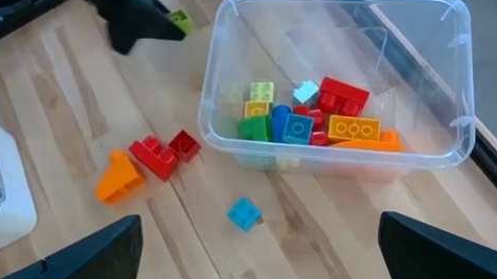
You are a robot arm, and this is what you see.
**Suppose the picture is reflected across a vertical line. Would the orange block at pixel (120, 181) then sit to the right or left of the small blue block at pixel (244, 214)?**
right

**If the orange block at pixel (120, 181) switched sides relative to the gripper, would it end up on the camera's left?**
no

